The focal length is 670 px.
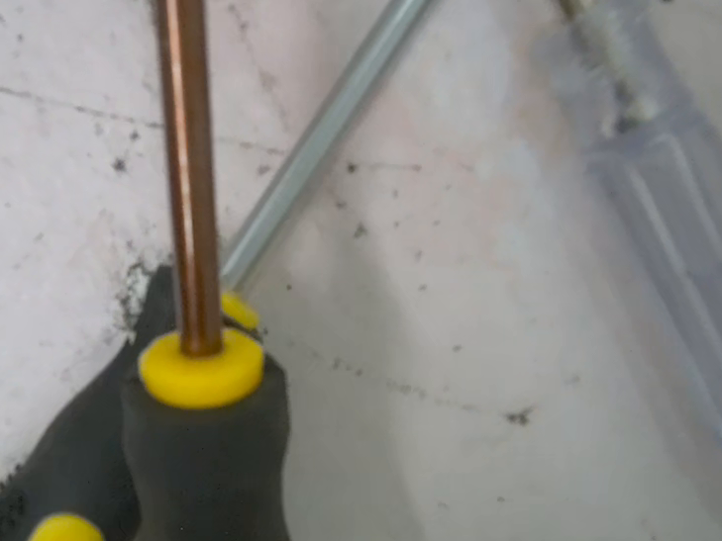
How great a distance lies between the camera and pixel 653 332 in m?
0.121

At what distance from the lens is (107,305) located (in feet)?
0.331

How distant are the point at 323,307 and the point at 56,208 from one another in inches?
1.77

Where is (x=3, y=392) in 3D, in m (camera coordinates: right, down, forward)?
(-0.059, 0.019, 0.099)

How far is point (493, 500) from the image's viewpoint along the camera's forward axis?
0.391 ft

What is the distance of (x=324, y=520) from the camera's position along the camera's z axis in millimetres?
114

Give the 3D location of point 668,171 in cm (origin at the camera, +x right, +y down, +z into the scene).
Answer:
(4.6, -1.4, 11.7)

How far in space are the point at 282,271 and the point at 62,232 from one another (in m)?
0.035

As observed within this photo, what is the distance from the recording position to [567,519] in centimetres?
12.2

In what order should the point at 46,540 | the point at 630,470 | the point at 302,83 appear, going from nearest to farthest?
the point at 46,540 → the point at 302,83 → the point at 630,470

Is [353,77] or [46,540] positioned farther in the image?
[353,77]

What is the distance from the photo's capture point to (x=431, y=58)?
0.107 m

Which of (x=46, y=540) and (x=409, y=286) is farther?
(x=409, y=286)

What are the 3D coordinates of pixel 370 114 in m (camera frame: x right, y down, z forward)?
(0.000, -0.022, 0.106)

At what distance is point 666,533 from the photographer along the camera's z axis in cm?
12.7

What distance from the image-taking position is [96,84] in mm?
96

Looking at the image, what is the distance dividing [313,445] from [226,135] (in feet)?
0.163

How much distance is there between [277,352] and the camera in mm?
108

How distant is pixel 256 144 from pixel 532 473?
6.9cm

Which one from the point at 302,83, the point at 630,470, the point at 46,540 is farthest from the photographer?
the point at 630,470

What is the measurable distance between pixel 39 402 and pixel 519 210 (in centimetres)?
8.2

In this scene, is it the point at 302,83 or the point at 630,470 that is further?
the point at 630,470

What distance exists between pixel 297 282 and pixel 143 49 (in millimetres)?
41
